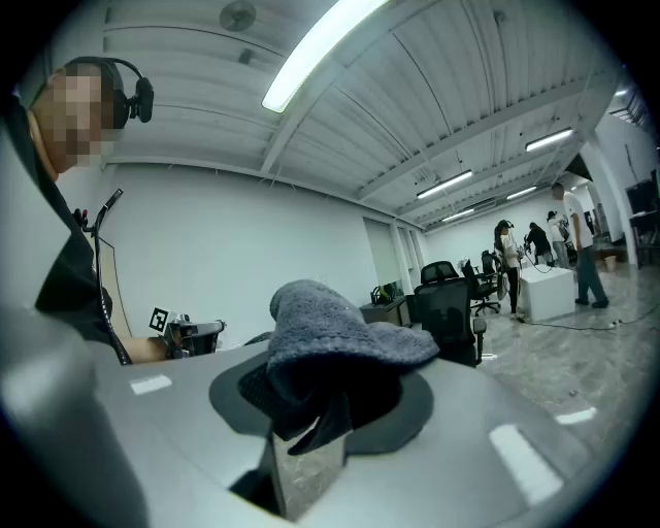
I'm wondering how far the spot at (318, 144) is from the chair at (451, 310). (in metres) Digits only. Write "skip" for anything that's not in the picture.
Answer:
2.40
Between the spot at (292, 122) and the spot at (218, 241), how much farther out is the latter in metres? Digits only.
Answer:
0.32
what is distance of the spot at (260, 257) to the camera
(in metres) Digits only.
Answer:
1.77
